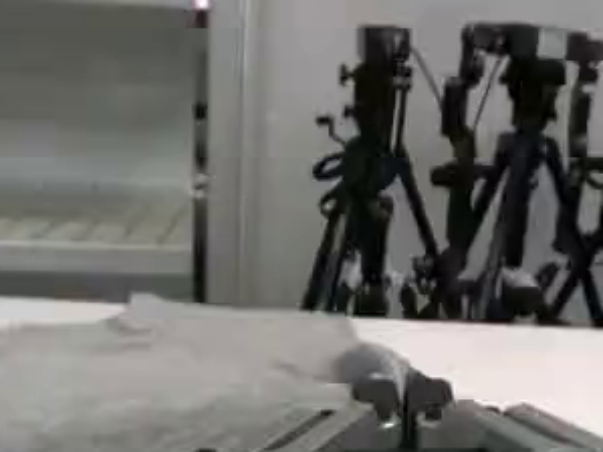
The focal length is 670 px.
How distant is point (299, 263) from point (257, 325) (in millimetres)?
1011

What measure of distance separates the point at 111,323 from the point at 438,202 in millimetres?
982

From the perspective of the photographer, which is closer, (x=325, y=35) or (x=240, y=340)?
(x=240, y=340)

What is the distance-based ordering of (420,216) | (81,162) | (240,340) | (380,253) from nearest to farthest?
(240,340), (380,253), (420,216), (81,162)

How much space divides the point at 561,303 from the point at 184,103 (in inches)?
31.62

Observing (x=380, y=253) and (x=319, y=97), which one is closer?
(x=380, y=253)

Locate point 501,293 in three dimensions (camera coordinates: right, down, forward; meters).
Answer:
(0.345, 0.116, 1.116)

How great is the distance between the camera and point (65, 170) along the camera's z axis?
4.380 feet

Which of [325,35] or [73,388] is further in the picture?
[325,35]

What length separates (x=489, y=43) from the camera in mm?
1038

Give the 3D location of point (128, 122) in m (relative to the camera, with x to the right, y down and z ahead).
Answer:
(-0.320, -0.194, 1.313)

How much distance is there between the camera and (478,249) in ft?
3.74

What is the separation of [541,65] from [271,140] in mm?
641

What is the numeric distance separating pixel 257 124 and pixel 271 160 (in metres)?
0.09

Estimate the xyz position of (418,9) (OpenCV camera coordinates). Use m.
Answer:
(0.262, -0.479, 1.474)

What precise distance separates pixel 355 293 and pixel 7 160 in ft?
2.43

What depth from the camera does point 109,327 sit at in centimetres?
54.8

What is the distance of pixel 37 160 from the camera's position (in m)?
1.33

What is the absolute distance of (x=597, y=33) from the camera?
1.50 metres

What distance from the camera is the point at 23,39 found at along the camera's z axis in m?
1.28

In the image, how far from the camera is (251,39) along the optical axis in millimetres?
1452

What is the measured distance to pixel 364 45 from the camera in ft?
3.36

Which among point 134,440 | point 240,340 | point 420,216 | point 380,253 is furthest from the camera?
point 420,216
